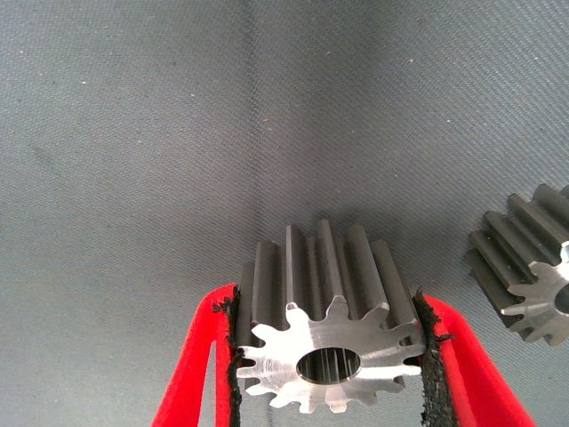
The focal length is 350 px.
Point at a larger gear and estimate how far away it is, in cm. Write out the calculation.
Location: (326, 302)
Edge pixels: (238, 318), (415, 313)
Size in the image = sqrt((415 - 238)^2 + (318 - 313)^2) = 177 px
Actual size ≈ 4.2 cm
Depth = focal length * actual size / size in the image = 350 * 4.2 / 177 = 8.3 cm
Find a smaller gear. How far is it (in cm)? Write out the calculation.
Location: (518, 258)
Edge pixels: (517, 196), (517, 332)
Size in the image = 332 - 196 = 136 px
Actual size ≈ 4.0 cm
Depth = focal length * actual size / size in the image = 350 * 4.0 / 136 = 10.3 cm
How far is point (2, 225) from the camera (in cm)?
11.1
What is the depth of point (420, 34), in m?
0.08
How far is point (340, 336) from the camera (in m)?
0.08
